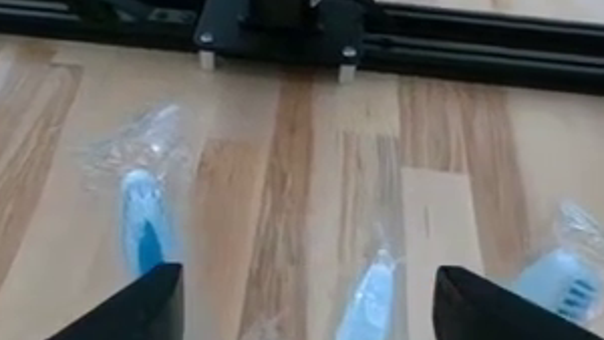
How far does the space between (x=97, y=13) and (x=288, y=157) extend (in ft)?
0.648

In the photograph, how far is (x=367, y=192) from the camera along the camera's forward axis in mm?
419

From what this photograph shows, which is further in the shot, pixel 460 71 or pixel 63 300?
pixel 460 71

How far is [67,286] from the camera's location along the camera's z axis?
1.129 ft

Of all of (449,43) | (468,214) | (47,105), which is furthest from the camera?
(449,43)

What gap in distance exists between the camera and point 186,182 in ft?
1.348

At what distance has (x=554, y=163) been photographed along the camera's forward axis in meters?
0.457

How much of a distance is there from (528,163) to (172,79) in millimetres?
261

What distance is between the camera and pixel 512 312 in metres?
0.086

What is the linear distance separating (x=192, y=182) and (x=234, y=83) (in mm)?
109

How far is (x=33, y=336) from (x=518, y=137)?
0.344 meters

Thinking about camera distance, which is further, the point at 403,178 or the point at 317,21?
the point at 317,21

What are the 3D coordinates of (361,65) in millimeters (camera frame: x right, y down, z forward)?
(45, -81, 513)

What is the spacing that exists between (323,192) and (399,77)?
0.146m

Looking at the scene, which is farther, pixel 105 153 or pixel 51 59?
pixel 51 59

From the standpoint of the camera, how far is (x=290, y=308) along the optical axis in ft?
1.145

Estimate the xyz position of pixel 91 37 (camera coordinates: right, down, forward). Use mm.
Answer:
(-168, -106, 510)

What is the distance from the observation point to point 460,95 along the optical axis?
505 millimetres

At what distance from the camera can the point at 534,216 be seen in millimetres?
418

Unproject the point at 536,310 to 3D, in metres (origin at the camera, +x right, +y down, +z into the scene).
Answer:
(0.030, 0.018, 0.086)

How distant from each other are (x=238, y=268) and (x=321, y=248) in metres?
0.050

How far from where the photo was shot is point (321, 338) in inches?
13.28

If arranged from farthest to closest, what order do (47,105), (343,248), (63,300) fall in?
(47,105)
(343,248)
(63,300)
